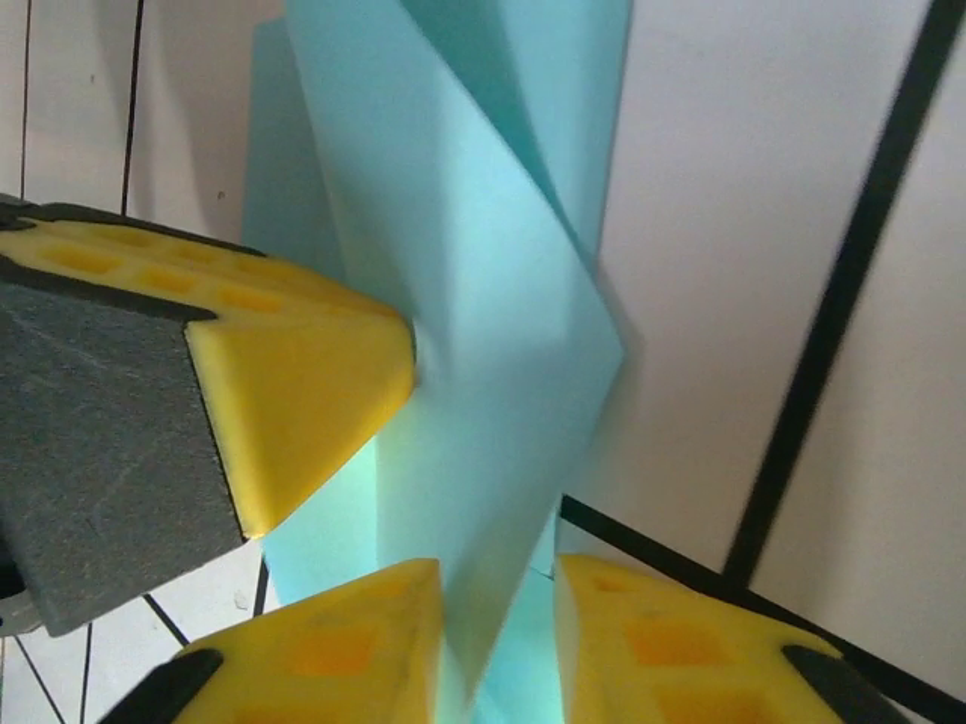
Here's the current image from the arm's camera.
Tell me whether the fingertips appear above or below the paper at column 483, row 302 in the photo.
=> below
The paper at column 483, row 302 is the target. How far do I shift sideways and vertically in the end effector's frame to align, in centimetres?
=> 0.2 centimeters left, then 3.8 centimeters up
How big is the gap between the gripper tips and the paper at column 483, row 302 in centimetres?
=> 4.6 centimeters
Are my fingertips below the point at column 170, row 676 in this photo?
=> no
